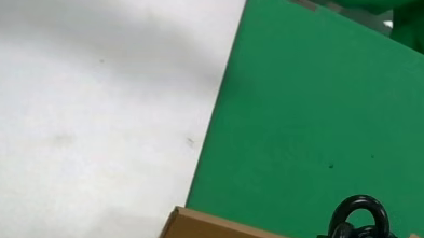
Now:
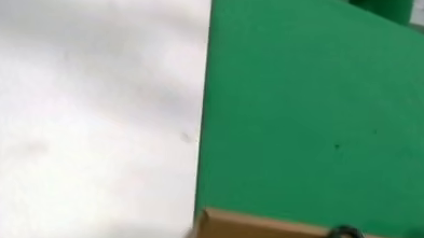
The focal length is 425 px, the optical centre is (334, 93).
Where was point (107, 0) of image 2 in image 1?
[145, 14]
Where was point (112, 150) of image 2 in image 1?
[123, 146]
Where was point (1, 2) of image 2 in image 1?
[57, 11]
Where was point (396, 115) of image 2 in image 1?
[398, 143]
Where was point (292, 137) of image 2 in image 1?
[289, 153]
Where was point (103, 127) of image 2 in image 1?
[119, 126]
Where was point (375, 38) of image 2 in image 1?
[395, 66]
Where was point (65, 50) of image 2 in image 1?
[101, 55]
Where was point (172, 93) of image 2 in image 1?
[185, 101]
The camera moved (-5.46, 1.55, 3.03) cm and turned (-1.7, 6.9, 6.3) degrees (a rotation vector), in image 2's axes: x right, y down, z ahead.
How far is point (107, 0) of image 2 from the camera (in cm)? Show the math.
Same point in image 1: (145, 14)
Lens distortion: small
Without the rotation = (145, 14) rotated by (1.7, -6.9, -6.3) degrees = (70, 21)
Parallax in x = 70 - 107 = -37 px
Pixels from centre = 70 - 334 = -264 px
Depth = (focal length * move right - pixels from centre * move ahead) / parallax = (425 * (-5.46) - (-264) * 3.03) / (-37) = (-2320.5 - (-799.92)) / (-37) = -1520.58 / (-37) = 41.1 cm
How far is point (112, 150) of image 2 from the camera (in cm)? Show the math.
Same point in image 1: (123, 146)
Lens distortion: small
Without the rotation = (123, 146) rotated by (1.7, -6.9, -6.3) degrees = (63, 164)
Parallax in x = 63 - 112 = -49 px
Pixels from centre = 63 - 334 = -271 px
Depth = (focal length * move right - pixels from centre * move ahead) / parallax = (425 * (-5.46) - (-271) * 3.03) / (-49) = (-2320.5 - (-821.13)) / (-49) = -1499.37 / (-49) = 30.6 cm
